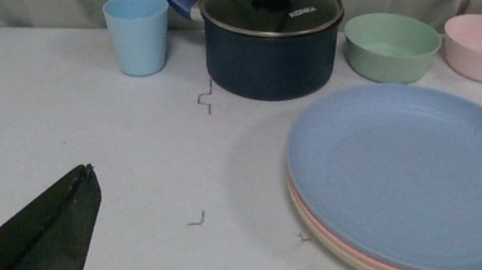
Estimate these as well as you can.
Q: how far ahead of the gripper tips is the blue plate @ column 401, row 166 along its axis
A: Approximately 0.276 metres
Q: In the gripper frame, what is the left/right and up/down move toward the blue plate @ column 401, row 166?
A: Right by 0.135 metres / down by 0.244 metres
